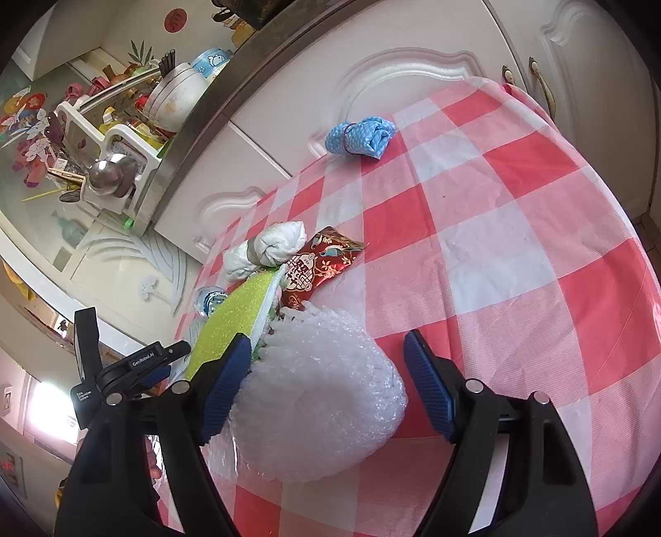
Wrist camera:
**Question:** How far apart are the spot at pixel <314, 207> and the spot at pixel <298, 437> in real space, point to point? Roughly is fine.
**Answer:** roughly 233 millimetres

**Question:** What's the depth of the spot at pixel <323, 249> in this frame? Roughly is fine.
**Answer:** roughly 192 millimetres

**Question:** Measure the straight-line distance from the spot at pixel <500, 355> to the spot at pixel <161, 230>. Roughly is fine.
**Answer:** roughly 699 millimetres

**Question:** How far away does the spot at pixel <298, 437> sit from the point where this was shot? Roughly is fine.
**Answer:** roughly 91 millimetres

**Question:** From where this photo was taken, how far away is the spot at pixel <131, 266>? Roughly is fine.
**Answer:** roughly 552 millimetres

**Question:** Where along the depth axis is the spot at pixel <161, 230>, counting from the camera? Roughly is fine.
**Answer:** roughly 551 millimetres

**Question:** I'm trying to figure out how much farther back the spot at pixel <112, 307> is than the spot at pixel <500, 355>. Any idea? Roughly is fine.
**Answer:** roughly 393 millimetres

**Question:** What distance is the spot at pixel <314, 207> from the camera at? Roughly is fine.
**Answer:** roughly 276 millimetres

